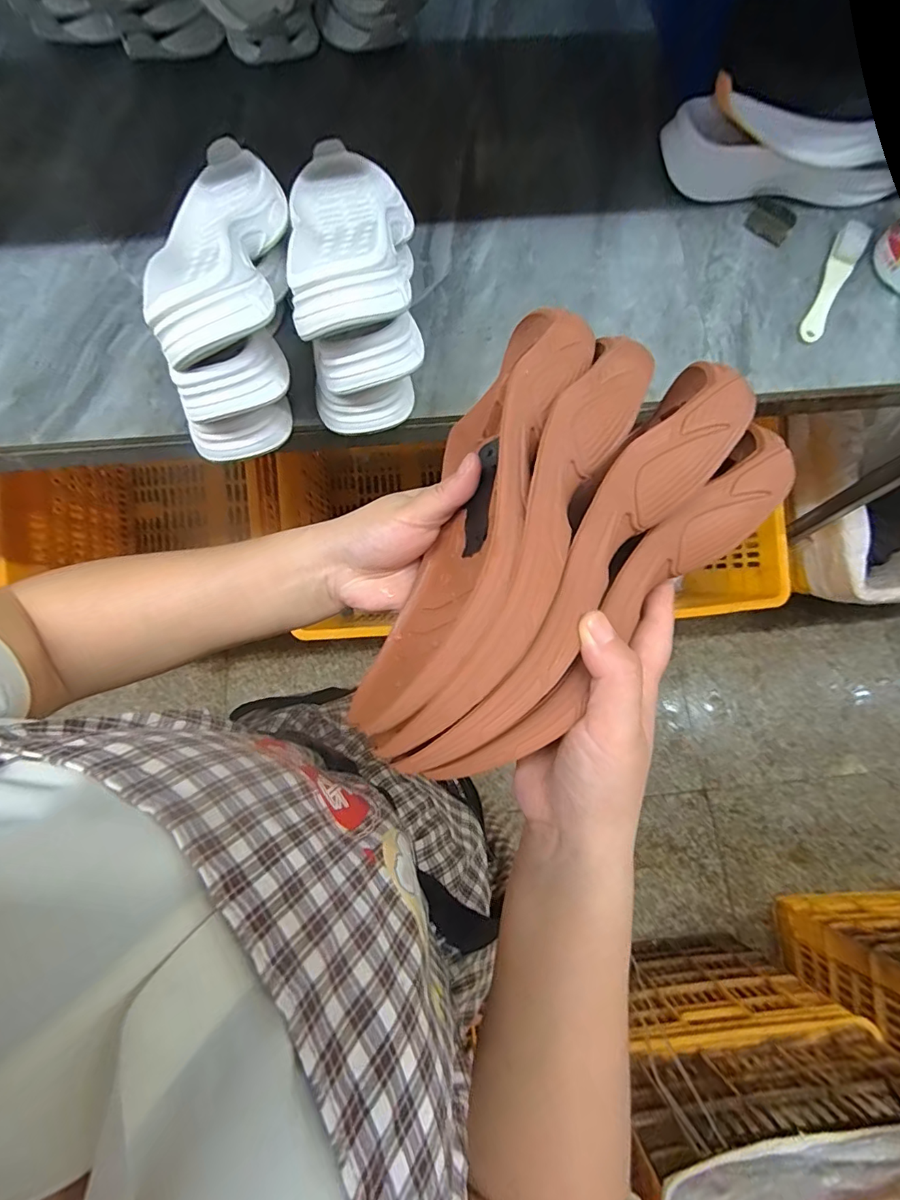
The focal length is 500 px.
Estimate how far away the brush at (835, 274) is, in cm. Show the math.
Edge pixels: (861, 221), (801, 341)
Actual span across the view ~ 14.7 cm
Apparent span = sqrt((861 - 801)**2 + (341 - 221)**2) = 134 px
Distance from the camera = focal length * actual span / apparent span = 500 * 14.7 / 134 = 54.9 cm
